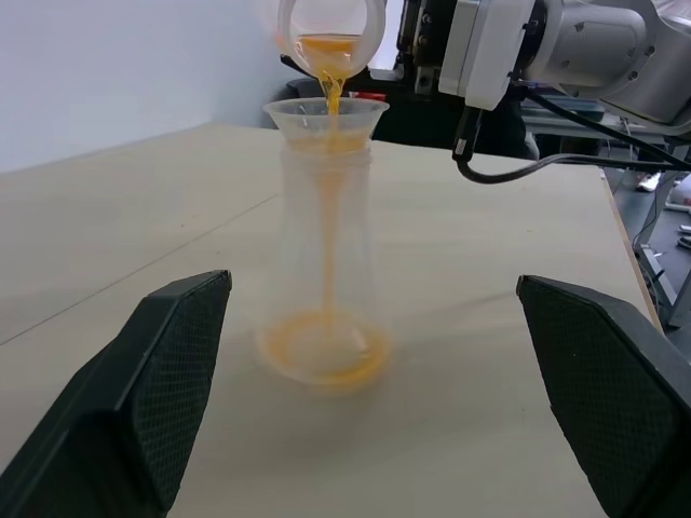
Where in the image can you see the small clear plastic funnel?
(322, 114)

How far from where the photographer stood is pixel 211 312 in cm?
8.8

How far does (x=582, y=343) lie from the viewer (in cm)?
7.5

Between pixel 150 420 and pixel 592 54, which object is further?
pixel 592 54

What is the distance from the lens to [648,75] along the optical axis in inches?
9.19

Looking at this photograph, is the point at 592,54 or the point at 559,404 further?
the point at 592,54

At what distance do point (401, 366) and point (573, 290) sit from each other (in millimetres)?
175

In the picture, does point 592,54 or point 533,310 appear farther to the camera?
point 592,54

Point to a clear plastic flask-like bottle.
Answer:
(325, 269)

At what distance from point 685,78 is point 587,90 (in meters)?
0.05

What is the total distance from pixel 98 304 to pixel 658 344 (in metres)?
0.33

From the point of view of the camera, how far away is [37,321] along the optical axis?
28.4 centimetres

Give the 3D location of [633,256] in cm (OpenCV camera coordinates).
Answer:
(27.1, -0.4, 39.6)

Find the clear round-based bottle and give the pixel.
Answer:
(325,292)

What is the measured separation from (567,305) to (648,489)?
0.03 meters

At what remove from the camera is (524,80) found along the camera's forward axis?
23.1 centimetres

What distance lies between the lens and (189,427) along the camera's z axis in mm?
75

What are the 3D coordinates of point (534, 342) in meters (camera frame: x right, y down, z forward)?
(0.043, 0.019, 0.096)

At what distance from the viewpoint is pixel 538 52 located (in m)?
0.22

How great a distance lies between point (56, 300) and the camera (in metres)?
0.30
